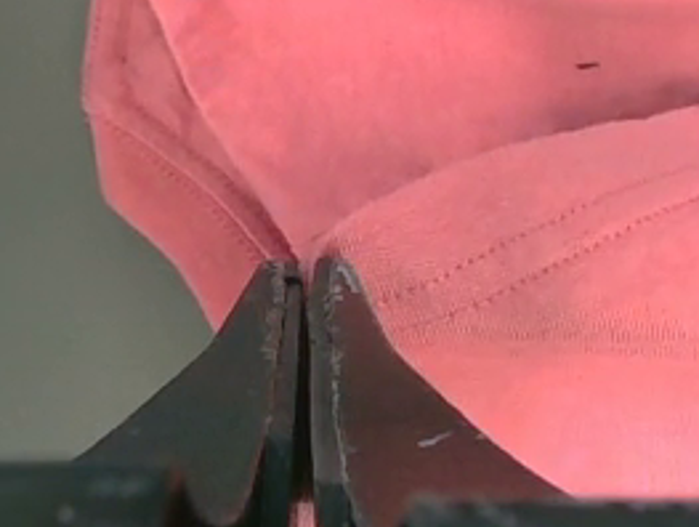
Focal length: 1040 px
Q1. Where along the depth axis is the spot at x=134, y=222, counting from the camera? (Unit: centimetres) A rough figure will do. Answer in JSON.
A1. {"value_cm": 27}

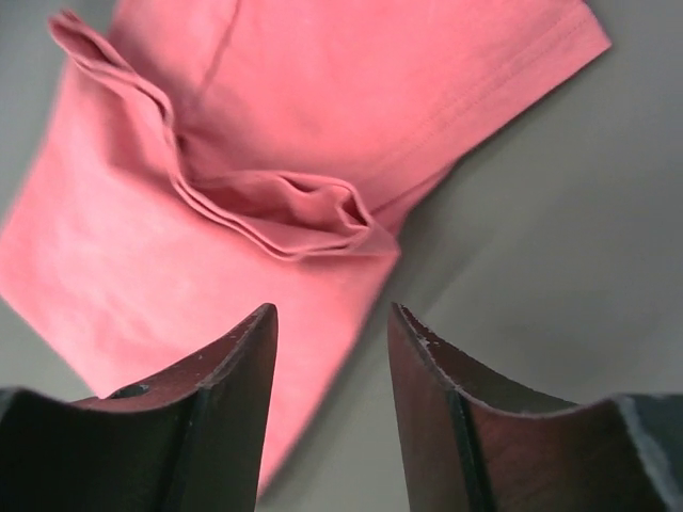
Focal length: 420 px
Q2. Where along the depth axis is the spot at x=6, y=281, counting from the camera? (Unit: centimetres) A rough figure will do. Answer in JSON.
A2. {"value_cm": 30}

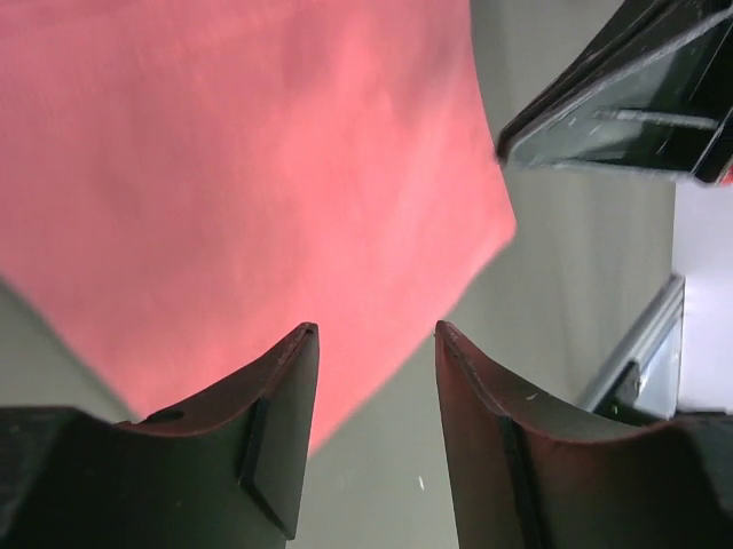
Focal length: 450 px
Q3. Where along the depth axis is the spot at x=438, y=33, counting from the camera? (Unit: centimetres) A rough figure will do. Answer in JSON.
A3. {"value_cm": 25}

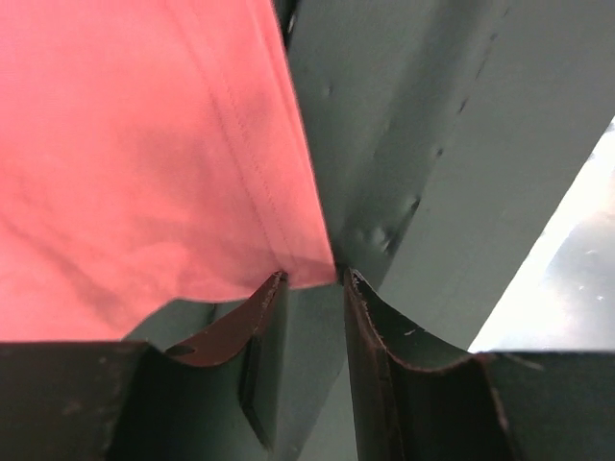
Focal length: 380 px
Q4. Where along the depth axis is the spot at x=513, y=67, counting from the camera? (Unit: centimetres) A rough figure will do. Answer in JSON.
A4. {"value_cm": 12}

